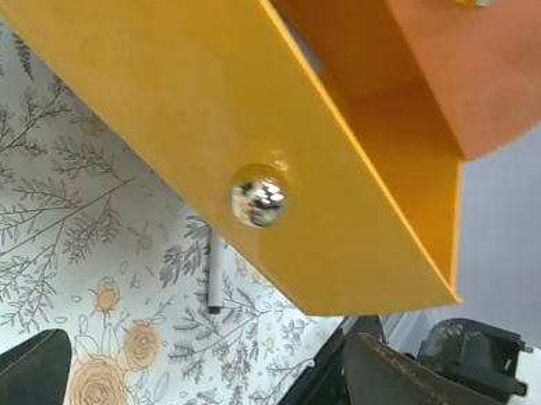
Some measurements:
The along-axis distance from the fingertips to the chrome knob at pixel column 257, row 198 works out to 65 mm.
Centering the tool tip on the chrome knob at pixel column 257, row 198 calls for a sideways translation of 17 mm to the right.
